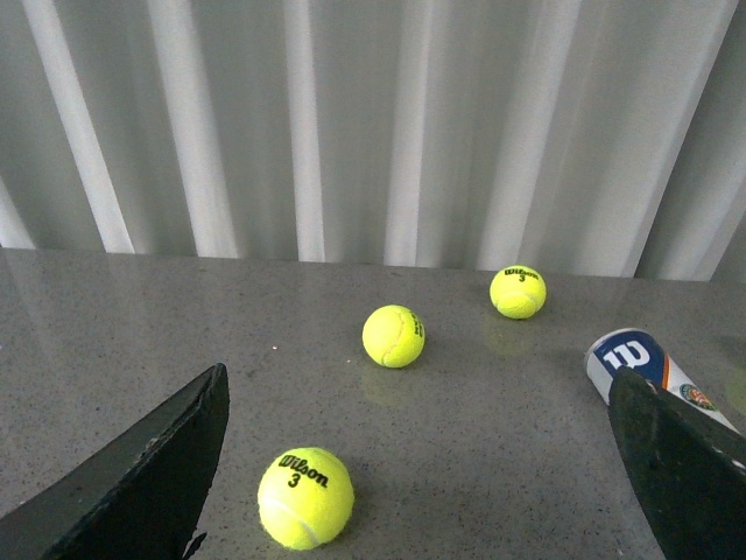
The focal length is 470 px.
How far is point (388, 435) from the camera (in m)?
0.43
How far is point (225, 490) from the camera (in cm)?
37.1
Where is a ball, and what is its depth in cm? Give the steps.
Position in the image: (304, 496)
Endpoints: (257, 498), (354, 498)
Size in pixels = 354 − 257 = 97 px
Actual size ≈ 6.9 cm
Depth = focal length × actual size ÷ size in pixels = 470 × 6.9 ÷ 97 = 33.4 cm
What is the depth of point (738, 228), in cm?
69.1
